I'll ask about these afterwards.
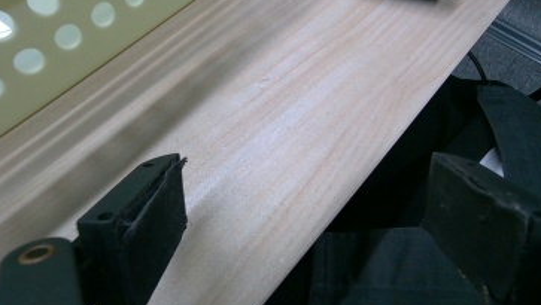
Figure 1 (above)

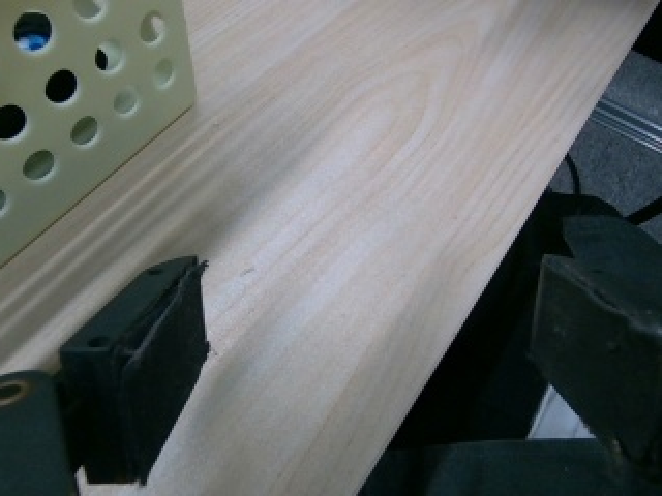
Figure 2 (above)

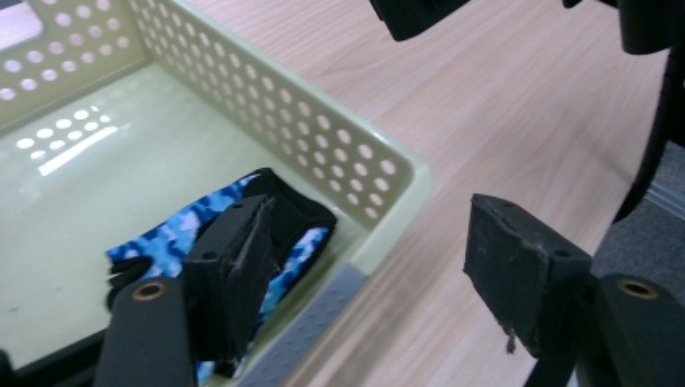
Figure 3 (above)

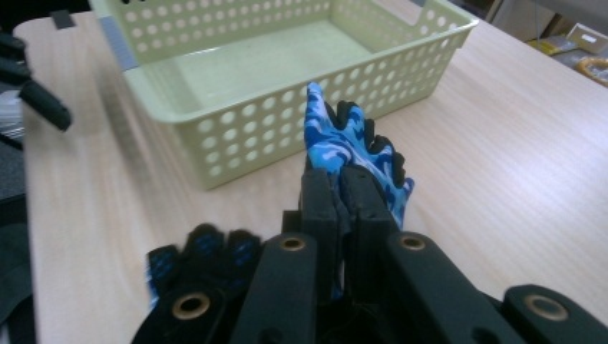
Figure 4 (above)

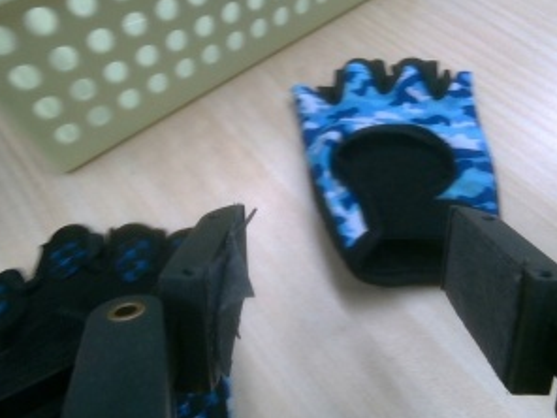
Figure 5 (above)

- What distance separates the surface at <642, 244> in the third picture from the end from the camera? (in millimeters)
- 1026 millimeters.
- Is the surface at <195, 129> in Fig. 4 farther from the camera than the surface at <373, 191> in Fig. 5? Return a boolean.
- True
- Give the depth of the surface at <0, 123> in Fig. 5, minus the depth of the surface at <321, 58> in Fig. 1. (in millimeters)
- 72 millimeters.
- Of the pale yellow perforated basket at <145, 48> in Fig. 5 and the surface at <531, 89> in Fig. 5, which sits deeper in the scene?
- The surface at <531, 89> in Fig. 5.
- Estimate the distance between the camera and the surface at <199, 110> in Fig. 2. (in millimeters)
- 161 millimeters.
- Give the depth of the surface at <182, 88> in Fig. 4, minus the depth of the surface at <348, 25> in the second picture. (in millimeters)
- 130 millimeters.
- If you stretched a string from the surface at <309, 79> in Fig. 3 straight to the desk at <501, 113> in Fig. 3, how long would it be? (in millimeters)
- 177 millimeters.
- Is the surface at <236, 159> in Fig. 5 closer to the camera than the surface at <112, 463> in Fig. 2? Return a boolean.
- False
